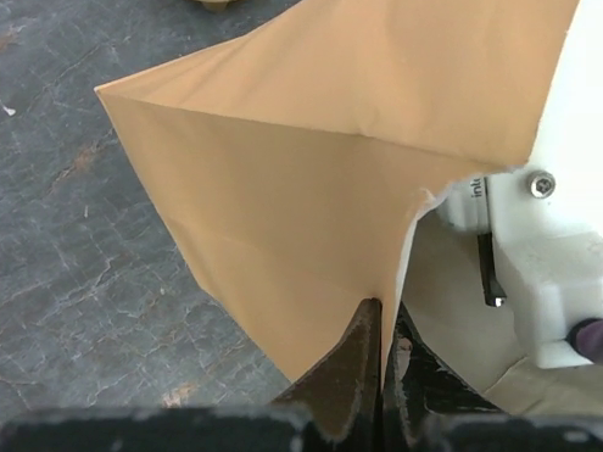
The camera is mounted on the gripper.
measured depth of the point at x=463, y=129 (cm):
9.6
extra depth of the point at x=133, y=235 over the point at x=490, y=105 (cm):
27.5
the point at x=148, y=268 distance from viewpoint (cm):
36.3
